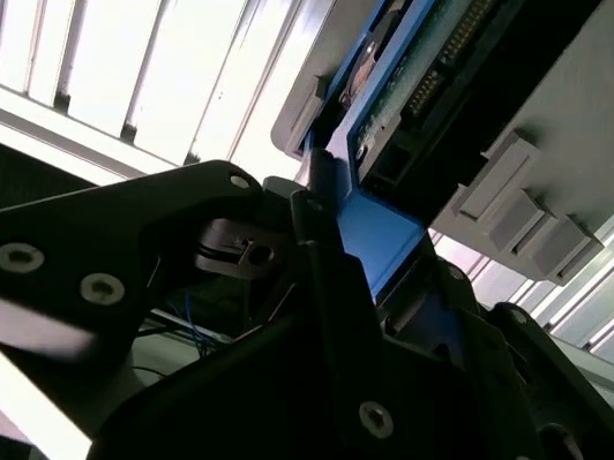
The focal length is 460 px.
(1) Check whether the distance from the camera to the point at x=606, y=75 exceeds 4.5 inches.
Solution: yes
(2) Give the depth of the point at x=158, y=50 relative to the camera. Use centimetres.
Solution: Estimated at 24.9 centimetres.
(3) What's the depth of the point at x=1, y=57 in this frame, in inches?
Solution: I'd say 10.1 inches.
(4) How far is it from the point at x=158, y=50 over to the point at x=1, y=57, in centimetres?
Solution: It's about 8.9 centimetres.
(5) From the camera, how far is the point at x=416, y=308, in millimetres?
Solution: 122 millimetres, roughly.
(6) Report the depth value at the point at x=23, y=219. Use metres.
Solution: Around 0.074 metres.
